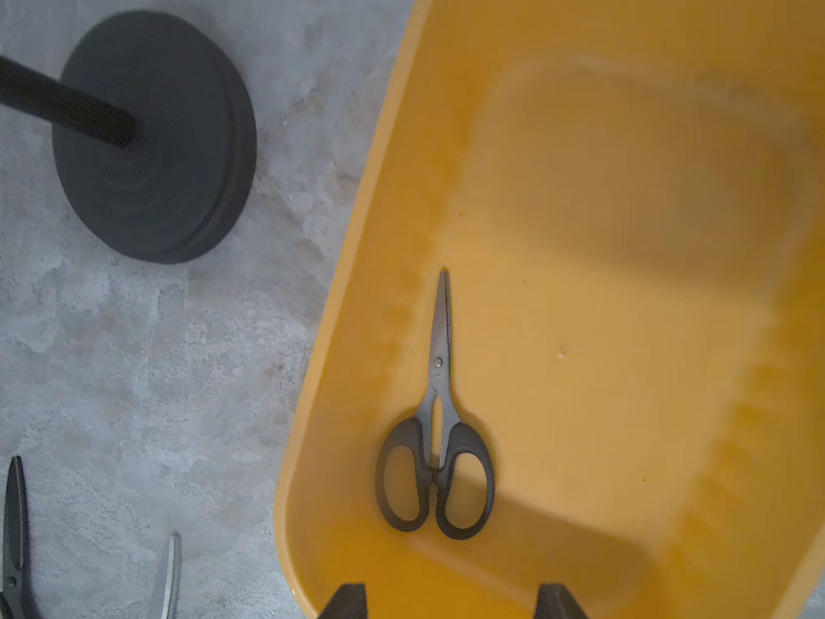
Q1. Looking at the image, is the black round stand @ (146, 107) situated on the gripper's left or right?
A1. left

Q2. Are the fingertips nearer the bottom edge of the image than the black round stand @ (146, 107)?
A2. yes

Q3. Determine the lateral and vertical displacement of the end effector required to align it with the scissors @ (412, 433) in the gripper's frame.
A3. left: 2.0 cm / down: 3.4 cm

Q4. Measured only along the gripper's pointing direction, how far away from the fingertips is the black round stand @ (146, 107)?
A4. 17.8 cm

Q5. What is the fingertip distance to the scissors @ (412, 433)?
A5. 11.5 cm

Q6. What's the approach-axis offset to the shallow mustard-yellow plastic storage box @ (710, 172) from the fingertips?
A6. 12.7 cm

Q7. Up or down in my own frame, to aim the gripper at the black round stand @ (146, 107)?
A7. up

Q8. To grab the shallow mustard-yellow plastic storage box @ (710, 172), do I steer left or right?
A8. right

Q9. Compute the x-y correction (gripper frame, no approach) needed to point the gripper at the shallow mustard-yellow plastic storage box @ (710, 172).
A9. right: 10.7 cm / up: 7.7 cm

